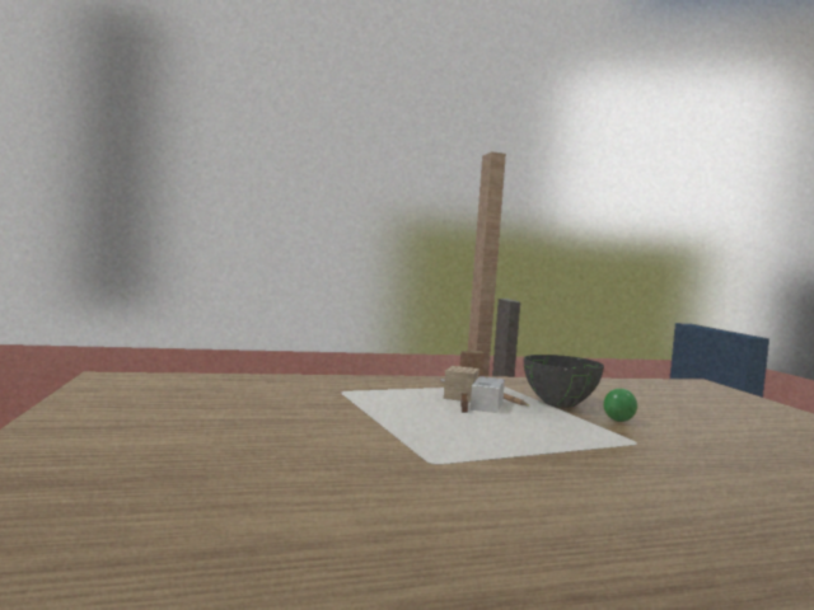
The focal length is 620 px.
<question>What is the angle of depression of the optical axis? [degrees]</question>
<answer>approx. 5°</answer>
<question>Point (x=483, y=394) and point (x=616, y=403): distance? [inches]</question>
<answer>approx. 7.1 inches</answer>
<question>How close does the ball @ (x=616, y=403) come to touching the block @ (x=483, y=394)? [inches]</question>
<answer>approx. 5.7 inches</answer>
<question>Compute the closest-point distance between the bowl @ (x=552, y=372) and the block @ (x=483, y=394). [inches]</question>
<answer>approx. 1.4 inches</answer>
